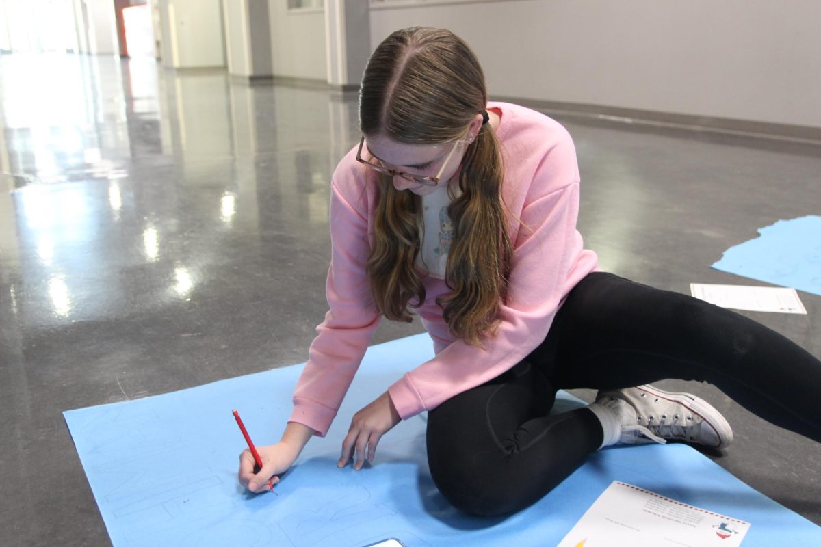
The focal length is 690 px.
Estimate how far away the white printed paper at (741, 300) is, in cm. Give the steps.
Endpoints: (690, 295), (801, 301)
True size ≈ 27.9 cm
Size in the image = sqrt((801 - 690)^2 + (301 - 295)^2) = 111 px
Depth = focal length * true size / size in the image = 690 * 27.9 / 111 = 173.4 cm
